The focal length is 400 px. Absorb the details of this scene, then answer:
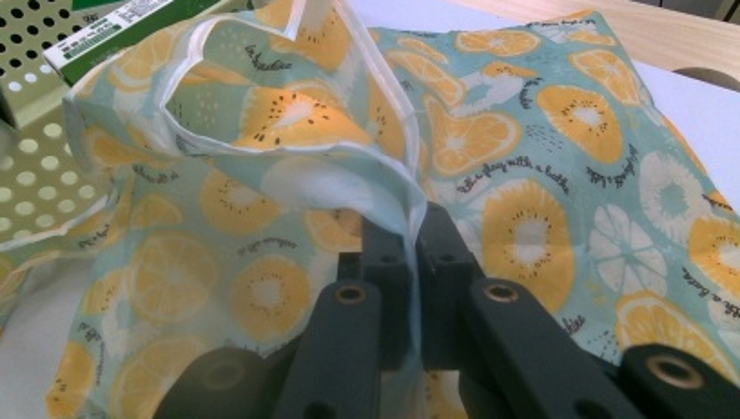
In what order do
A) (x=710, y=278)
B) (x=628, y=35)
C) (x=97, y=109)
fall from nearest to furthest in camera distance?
(x=97, y=109) < (x=710, y=278) < (x=628, y=35)

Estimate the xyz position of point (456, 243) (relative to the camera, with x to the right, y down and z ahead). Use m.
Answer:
(0.019, 0.008, 0.087)

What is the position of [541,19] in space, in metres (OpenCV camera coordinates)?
(0.153, -0.171, 0.352)

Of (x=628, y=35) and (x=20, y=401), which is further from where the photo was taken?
(x=628, y=35)

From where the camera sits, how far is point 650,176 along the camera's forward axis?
18.8 centimetres

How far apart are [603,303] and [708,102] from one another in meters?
0.17

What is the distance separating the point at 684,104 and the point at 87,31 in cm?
36.7

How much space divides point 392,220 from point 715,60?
13.11 inches

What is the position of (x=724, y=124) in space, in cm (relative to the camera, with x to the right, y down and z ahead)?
(20.9, -5.0, 23.3)

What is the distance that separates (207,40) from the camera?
0.477 feet

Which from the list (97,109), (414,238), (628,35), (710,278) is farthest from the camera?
(628,35)

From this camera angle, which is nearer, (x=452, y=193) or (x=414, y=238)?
(x=414, y=238)

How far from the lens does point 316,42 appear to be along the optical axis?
6.42 inches

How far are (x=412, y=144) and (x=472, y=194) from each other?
54 mm

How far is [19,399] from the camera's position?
207 mm

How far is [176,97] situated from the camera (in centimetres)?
12.9

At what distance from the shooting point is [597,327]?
165 mm

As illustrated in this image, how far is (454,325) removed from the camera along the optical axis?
0.08 meters

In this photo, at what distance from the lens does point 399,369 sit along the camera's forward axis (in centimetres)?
8.2

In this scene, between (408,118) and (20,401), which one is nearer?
(408,118)

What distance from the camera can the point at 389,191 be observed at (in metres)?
0.11

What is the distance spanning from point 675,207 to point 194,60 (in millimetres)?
216

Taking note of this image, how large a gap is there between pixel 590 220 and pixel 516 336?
13.9 cm
